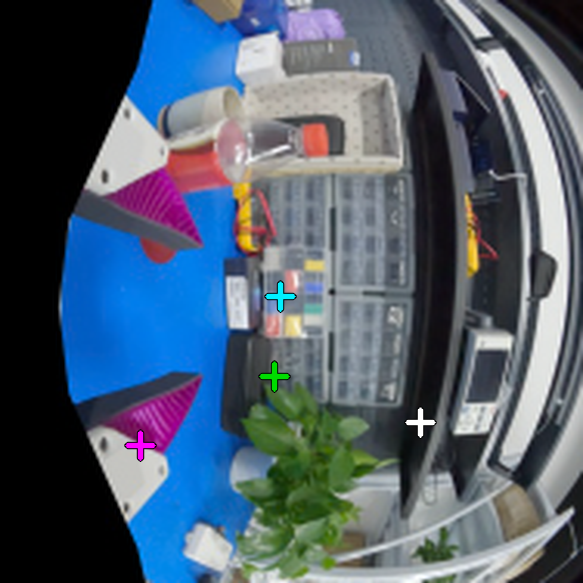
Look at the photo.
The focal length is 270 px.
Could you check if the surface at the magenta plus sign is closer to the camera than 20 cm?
yes
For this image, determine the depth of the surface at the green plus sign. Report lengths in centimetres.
68.3
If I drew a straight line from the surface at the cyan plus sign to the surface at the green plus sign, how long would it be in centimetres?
24.0
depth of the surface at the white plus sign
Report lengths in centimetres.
57.9
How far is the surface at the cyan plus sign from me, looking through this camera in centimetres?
57.2
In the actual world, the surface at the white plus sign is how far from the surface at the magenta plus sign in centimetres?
69.3
